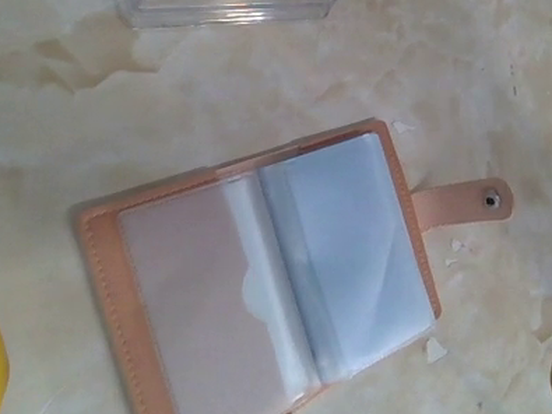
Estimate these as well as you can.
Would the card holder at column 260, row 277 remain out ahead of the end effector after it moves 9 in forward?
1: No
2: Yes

1

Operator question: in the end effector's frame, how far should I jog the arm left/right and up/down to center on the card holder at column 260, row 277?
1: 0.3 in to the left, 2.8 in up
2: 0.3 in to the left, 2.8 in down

2

